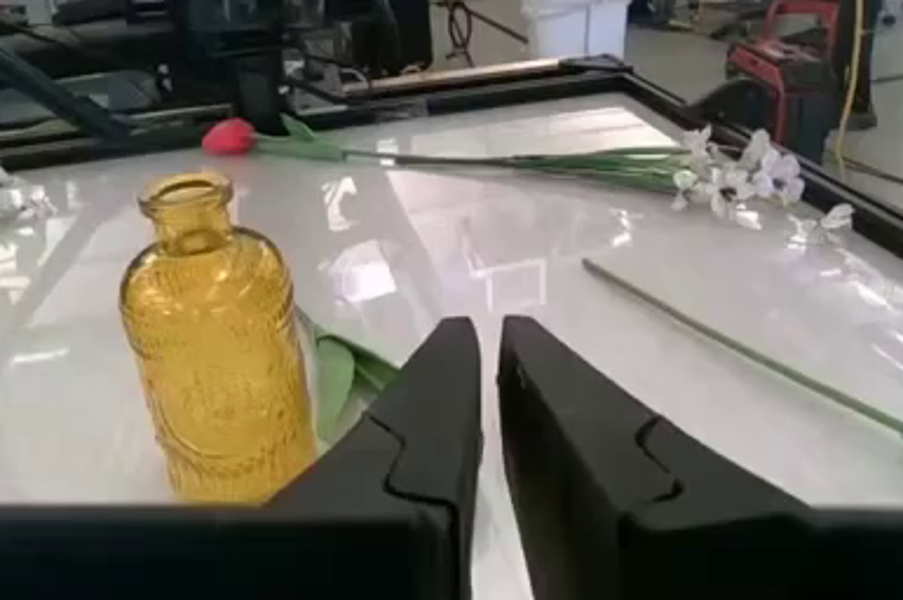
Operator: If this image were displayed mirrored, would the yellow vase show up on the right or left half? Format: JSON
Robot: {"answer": "right"}
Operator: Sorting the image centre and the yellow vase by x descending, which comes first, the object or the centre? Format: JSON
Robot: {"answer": "the centre"}
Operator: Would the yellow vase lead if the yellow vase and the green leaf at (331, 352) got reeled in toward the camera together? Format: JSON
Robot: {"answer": "yes"}
